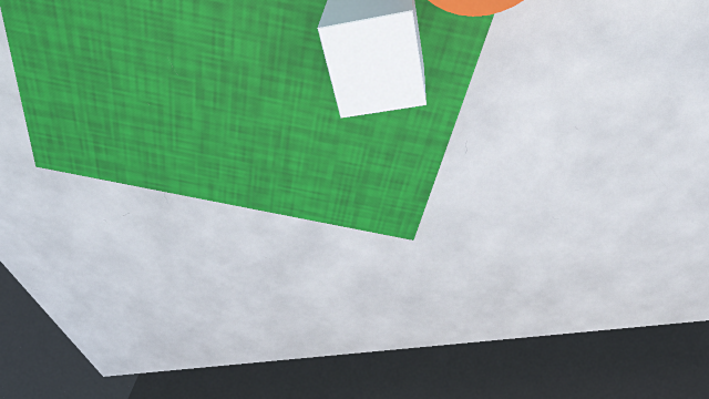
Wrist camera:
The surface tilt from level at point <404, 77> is 0°.
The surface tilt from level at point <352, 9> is 90°.
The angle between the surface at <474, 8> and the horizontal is 0°.
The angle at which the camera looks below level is 52°.
